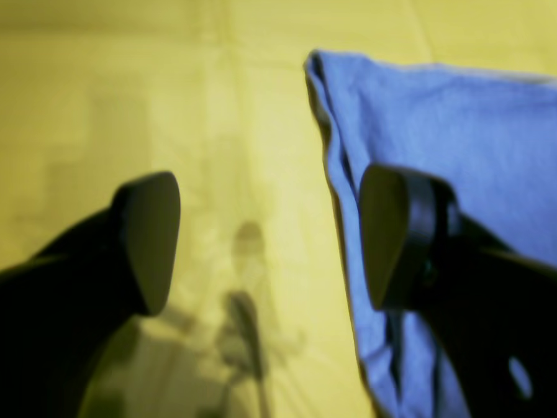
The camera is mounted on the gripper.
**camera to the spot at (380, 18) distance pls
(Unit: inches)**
14.6 inches

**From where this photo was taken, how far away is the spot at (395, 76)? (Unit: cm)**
33.8 centimeters

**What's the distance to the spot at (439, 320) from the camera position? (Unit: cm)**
8.0 centimeters

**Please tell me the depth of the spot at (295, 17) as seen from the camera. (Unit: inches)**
13.7 inches

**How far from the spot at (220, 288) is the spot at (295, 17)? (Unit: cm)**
28.2 centimeters

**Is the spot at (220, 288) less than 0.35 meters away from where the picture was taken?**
yes

